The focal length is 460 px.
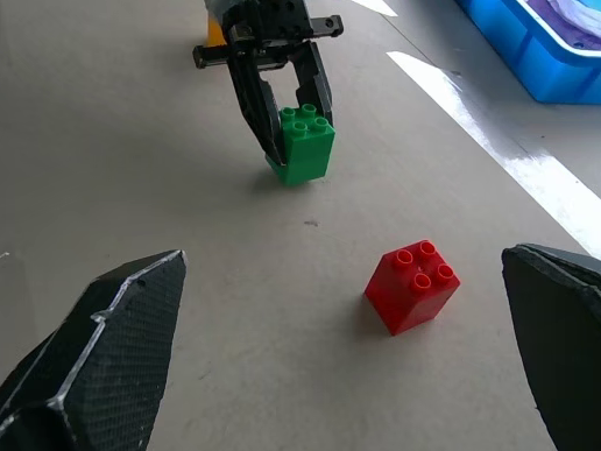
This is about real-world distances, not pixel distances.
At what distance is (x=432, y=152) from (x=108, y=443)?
0.33 m

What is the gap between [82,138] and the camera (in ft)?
0.97

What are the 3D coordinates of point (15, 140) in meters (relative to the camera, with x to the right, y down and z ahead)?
(-0.178, -0.053, 0.285)

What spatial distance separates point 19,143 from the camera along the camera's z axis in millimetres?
284

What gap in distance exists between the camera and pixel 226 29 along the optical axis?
0.28 metres

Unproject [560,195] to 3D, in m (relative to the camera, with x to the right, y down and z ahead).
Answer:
(0.206, -0.024, 0.355)

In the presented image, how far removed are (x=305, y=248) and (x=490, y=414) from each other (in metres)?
0.13

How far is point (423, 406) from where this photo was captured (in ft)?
0.72

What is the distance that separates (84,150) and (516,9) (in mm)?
414

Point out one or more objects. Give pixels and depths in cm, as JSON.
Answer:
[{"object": "red cube", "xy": [410, 286], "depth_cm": 22.2}]

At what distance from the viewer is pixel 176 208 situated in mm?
269

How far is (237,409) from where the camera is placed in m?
0.20

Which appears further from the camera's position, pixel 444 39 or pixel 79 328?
pixel 444 39

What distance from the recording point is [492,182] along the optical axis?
0.35m

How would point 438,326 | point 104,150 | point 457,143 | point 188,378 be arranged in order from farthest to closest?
1. point 457,143
2. point 104,150
3. point 438,326
4. point 188,378

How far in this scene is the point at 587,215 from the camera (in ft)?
1.13

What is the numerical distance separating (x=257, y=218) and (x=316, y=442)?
12.9cm

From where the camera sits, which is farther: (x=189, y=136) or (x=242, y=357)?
(x=189, y=136)
